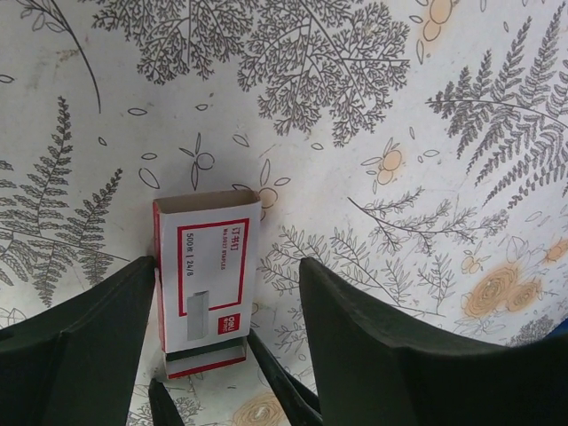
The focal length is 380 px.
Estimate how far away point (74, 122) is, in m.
0.116
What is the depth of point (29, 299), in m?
0.139
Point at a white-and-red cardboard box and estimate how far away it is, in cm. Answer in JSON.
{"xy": [206, 222], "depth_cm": 13.7}
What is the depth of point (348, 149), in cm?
15.6
